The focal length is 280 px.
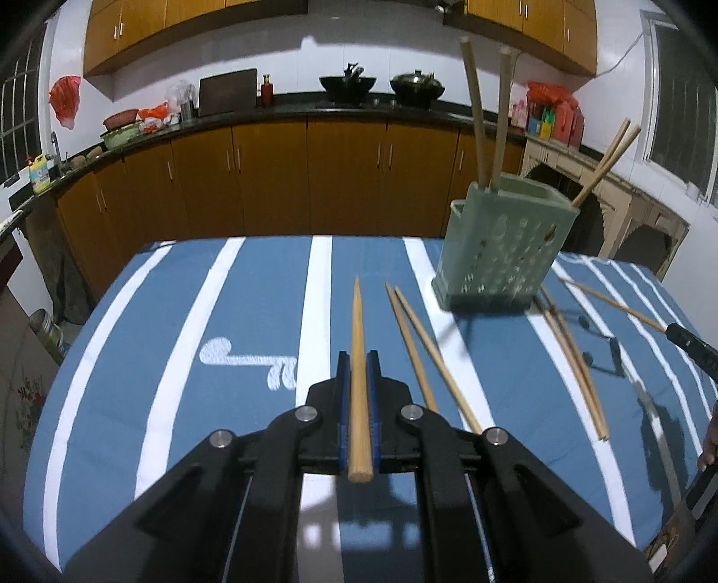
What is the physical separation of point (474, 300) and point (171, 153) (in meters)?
1.572

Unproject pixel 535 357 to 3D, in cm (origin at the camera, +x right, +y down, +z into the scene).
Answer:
(18.9, 6.9, 24.3)

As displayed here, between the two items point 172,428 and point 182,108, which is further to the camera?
point 182,108

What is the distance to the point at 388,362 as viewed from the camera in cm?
23.9

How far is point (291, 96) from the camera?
1405 millimetres

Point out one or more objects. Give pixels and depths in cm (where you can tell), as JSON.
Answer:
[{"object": "wooden chopstick", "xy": [357, 359]}, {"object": "blue striped tablecloth", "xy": [179, 315], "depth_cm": 26.1}]

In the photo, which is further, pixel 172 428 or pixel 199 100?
pixel 199 100

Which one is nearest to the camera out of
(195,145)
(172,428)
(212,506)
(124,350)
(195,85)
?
(212,506)

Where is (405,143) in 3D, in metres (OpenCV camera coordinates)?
(0.235, -0.737, 1.204)

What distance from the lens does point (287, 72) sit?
4.279 feet

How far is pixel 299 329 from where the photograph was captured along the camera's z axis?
0.262 meters

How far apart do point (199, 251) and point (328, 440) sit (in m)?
0.380

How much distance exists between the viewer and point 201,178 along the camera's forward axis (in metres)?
1.213

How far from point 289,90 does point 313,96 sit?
0.546 feet

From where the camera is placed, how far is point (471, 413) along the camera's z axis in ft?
0.641

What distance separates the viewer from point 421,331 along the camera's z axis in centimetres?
26.2

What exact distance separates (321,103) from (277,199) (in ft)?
2.063

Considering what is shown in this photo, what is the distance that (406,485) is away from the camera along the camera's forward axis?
155 millimetres
